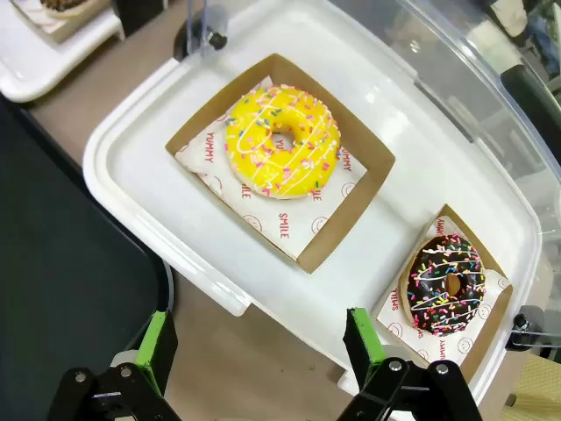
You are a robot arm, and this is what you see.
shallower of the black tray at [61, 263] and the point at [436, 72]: black tray at [61, 263]
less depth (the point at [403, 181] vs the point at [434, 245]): point at [434, 245]
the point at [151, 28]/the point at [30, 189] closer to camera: point at [30, 189]
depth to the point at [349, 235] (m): 0.272
